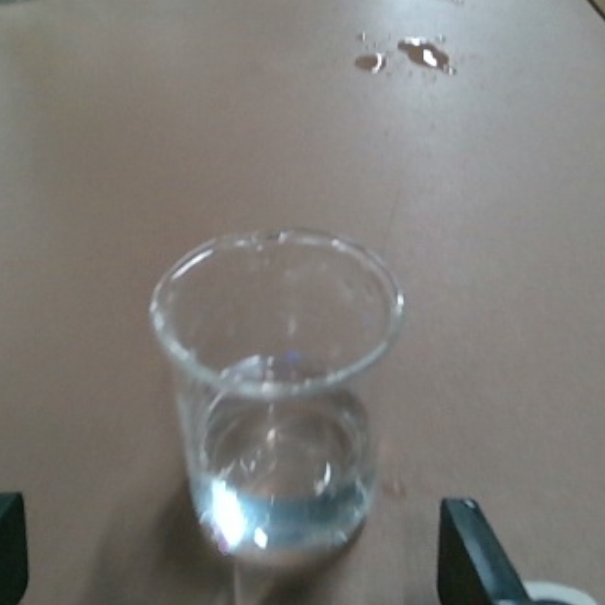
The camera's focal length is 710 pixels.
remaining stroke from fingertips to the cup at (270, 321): 6.5 cm
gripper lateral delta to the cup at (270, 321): 0.7 cm right
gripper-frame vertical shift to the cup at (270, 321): 3.2 cm up
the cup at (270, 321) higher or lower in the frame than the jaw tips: higher
